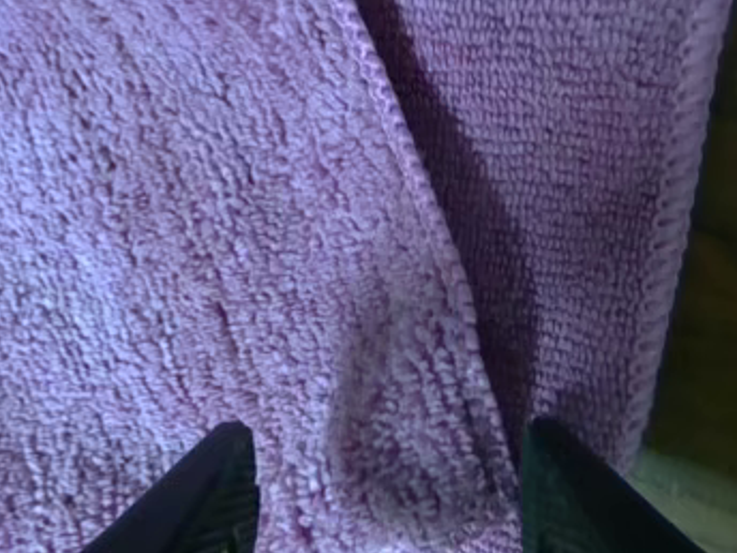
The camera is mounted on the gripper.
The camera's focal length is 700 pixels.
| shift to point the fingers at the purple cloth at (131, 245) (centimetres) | left by 4.6 / up by 1.4 |
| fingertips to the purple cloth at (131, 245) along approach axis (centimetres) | 4.2 |
